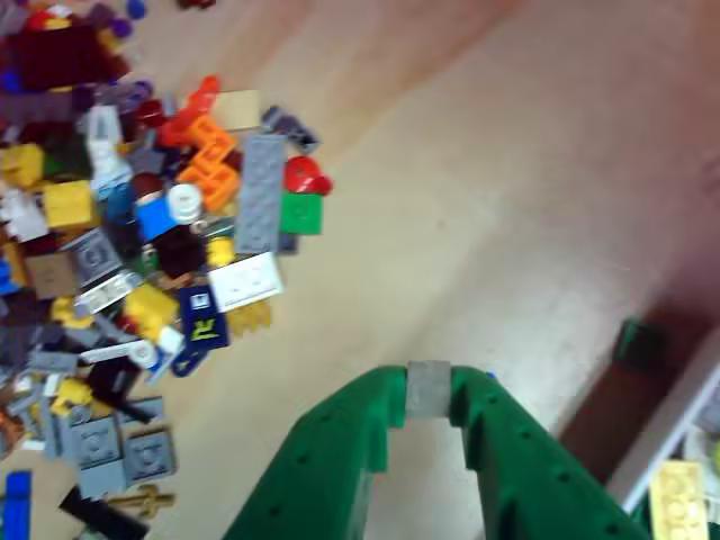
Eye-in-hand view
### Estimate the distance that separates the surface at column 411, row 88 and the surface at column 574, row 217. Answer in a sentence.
The distance of the surface at column 411, row 88 from the surface at column 574, row 217 is about 120 millimeters.

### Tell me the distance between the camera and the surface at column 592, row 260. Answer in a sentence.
Looking through the camera, the surface at column 592, row 260 is about 212 millimeters away.

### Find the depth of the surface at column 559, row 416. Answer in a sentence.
From the lens, the surface at column 559, row 416 is about 197 millimeters away.

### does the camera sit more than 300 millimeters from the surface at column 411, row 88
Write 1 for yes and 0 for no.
0

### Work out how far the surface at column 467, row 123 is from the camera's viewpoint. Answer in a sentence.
The surface at column 467, row 123 is at a depth of 231 millimeters.

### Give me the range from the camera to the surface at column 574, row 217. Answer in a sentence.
The surface at column 574, row 217 sits 217 millimeters from the camera.

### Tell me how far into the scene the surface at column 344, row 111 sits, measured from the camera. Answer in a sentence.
The surface at column 344, row 111 appears at a camera distance of 234 millimeters.

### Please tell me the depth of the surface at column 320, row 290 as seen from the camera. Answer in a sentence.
The distance between the camera and the surface at column 320, row 290 comes out to 216 millimeters.

